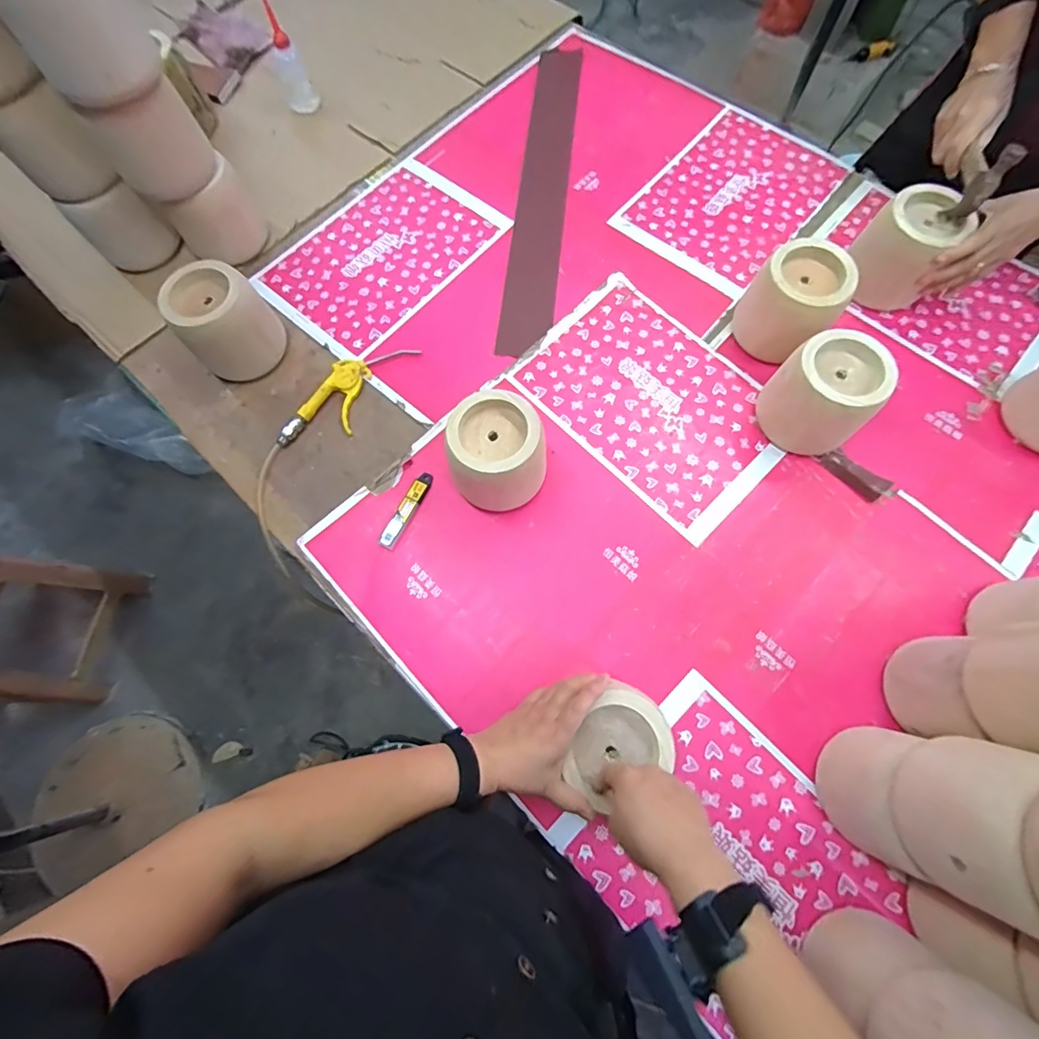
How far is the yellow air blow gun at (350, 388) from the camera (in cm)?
77.7
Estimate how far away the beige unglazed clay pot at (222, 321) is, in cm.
76.3
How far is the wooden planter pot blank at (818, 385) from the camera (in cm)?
68.4
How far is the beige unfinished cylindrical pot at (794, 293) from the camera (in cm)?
73.5
